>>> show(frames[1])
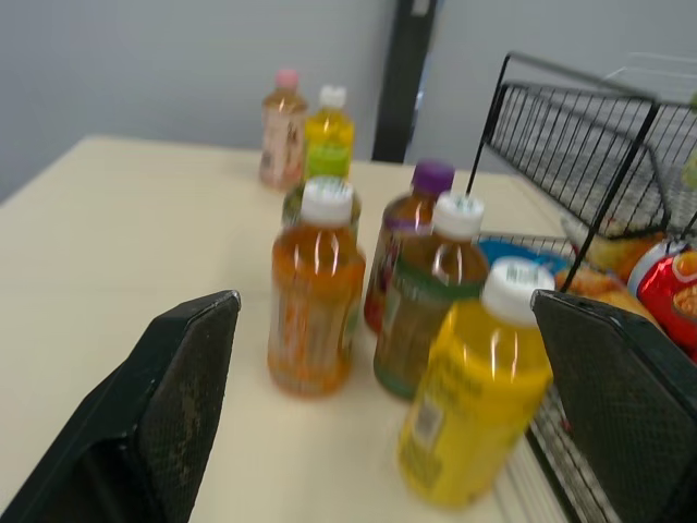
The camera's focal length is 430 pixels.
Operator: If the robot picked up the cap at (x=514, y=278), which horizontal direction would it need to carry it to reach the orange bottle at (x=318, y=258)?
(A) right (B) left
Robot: B
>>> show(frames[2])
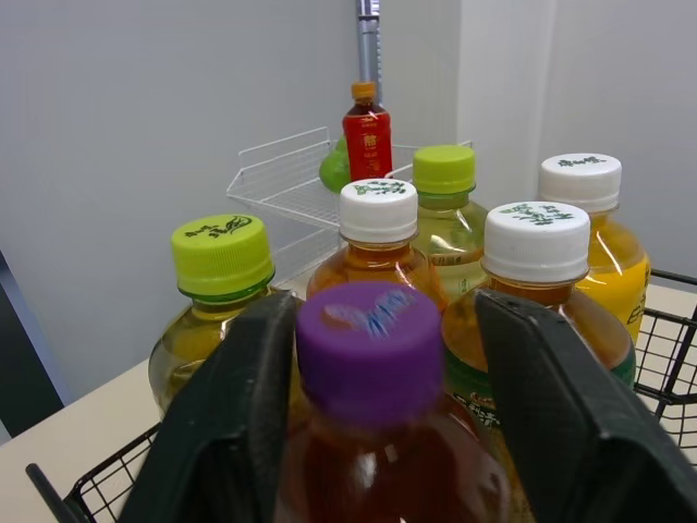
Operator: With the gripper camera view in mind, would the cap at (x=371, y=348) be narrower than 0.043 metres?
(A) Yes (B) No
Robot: A
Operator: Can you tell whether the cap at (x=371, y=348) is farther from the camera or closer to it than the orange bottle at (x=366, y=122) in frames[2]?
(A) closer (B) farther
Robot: A
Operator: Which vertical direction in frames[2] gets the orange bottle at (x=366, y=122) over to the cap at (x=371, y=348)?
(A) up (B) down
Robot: B
